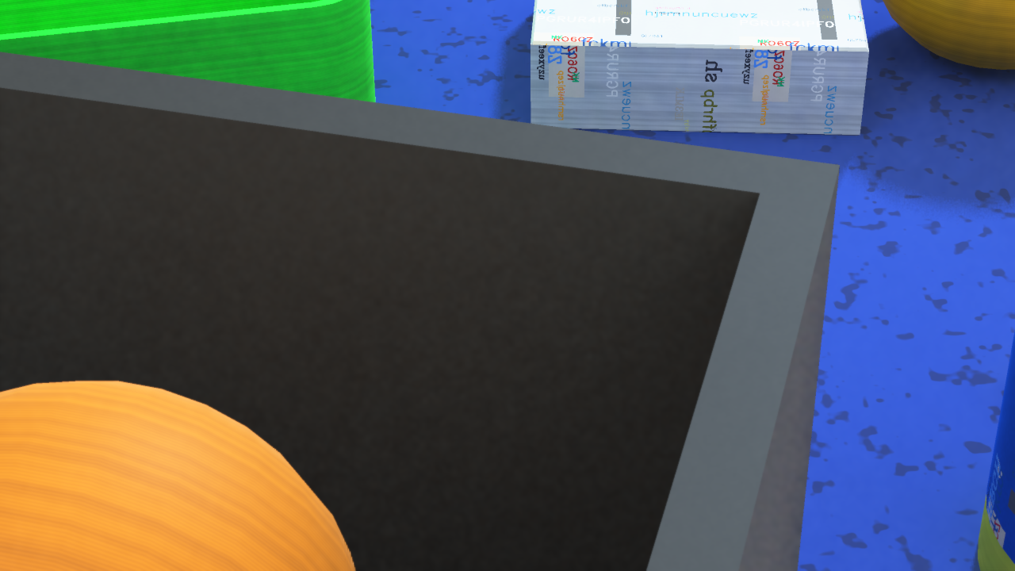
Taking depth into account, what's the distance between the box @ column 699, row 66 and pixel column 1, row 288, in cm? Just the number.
23.3
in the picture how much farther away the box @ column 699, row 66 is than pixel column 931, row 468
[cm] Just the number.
10.1
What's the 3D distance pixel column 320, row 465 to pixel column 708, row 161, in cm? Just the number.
10.8
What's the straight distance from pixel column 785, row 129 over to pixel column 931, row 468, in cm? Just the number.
14.2
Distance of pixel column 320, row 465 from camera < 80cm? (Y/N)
Y
